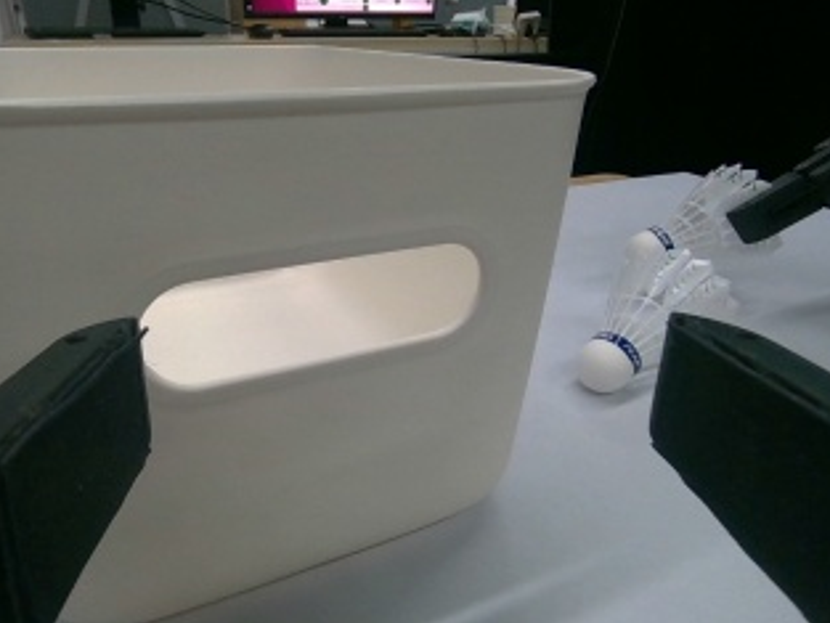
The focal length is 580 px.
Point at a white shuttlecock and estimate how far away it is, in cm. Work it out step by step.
Pixel: (664, 284)
Edges: (581, 353), (712, 267)
Span in pixels = √((712 - 581)² + (353 - 267)²) = 157 px
Real span ≈ 7.9 cm
Distance = focal length × real span / span in pixels = 580 × 7.9 / 157 = 29.2 cm
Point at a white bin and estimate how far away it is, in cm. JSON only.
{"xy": [298, 192], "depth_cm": 12.2}
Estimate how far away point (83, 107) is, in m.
0.099
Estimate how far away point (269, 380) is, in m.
0.141
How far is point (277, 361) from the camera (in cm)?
29.4
